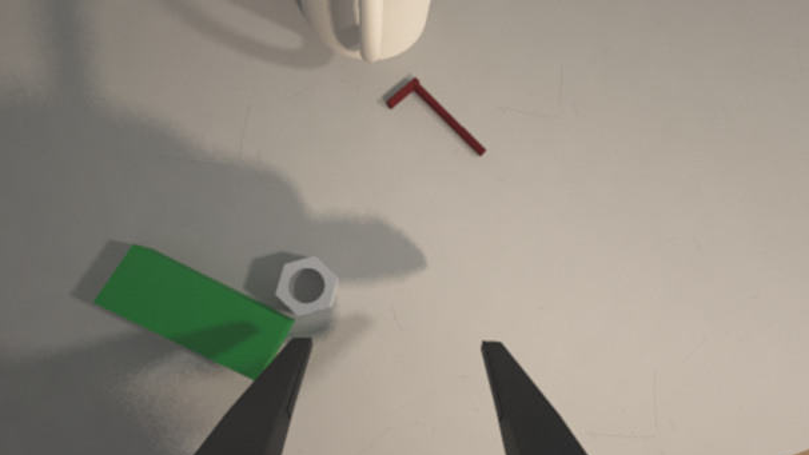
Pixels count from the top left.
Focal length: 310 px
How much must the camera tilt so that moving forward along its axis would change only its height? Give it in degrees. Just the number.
15
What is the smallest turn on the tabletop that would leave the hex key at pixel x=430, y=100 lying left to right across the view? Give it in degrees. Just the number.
45
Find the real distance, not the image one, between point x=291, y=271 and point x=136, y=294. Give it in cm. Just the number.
6.8
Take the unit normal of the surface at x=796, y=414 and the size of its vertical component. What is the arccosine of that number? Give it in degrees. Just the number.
0
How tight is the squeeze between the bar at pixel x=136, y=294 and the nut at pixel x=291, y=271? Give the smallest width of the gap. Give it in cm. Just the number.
0.4
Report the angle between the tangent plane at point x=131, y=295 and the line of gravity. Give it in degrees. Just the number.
90
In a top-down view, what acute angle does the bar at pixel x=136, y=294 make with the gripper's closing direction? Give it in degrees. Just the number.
25
